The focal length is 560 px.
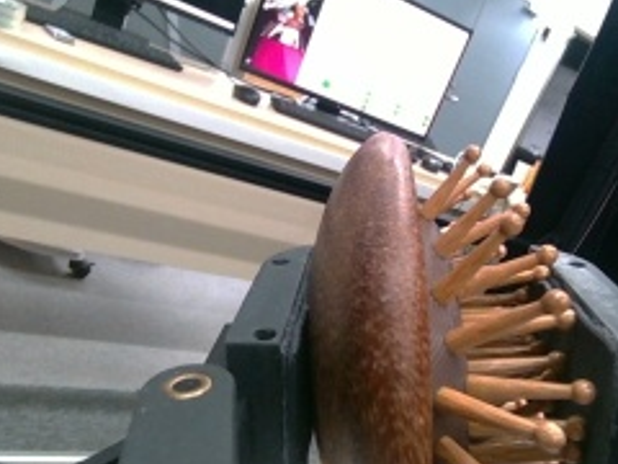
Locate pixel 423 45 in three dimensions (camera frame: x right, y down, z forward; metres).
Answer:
(0.348, -0.561, 1.684)

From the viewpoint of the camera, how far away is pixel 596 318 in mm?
84

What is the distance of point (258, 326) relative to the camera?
0.09 metres

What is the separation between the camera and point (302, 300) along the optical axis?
9.9 cm

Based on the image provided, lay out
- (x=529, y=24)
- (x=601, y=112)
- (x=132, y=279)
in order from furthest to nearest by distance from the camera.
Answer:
(x=529, y=24), (x=132, y=279), (x=601, y=112)

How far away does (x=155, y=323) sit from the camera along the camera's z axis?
172.6cm

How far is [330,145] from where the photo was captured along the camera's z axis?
1.42m

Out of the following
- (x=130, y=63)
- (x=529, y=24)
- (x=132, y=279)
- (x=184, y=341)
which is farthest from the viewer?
(x=529, y=24)

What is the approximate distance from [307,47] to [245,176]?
745 mm

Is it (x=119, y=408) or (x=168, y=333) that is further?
(x=168, y=333)

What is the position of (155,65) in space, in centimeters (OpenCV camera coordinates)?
(-35.9, -39.3, 139.4)

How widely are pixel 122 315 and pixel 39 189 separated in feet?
1.87

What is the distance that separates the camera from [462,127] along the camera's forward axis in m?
4.83

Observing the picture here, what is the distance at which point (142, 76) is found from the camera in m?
1.24

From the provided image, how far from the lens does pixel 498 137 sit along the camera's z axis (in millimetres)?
4860

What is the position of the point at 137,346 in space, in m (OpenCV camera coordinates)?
(-0.470, 0.320, 1.592)

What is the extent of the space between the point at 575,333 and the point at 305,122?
4.774 ft

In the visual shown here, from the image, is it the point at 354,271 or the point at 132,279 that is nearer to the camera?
the point at 354,271

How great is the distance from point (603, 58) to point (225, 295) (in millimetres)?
1424

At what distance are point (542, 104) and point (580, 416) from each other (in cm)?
527.1

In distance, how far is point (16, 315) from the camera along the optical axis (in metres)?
1.53

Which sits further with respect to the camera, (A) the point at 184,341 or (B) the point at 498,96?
(B) the point at 498,96

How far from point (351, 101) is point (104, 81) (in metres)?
0.78
